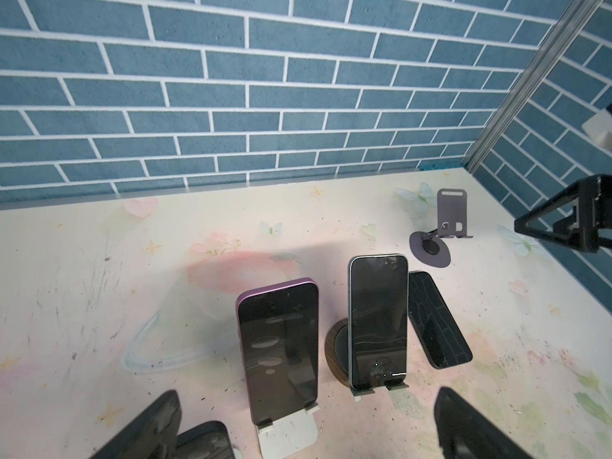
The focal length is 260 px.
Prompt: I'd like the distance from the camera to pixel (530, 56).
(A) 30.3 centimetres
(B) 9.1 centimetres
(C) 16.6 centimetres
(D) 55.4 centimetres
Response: (D) 55.4 centimetres

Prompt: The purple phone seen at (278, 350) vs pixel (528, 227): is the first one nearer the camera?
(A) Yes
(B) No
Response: (A) Yes

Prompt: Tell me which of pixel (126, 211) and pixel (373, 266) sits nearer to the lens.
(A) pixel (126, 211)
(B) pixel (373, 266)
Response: (B) pixel (373, 266)

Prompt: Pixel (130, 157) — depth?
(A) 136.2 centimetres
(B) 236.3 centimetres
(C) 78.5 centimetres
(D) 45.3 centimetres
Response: (D) 45.3 centimetres

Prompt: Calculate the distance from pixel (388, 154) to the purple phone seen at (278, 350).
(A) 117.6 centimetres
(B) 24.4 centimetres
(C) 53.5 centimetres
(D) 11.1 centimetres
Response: (C) 53.5 centimetres

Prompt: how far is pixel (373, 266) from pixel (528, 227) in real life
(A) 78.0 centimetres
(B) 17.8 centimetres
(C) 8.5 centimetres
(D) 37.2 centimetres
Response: (B) 17.8 centimetres

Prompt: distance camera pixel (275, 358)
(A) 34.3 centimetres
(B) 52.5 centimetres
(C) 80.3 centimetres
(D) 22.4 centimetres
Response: (D) 22.4 centimetres

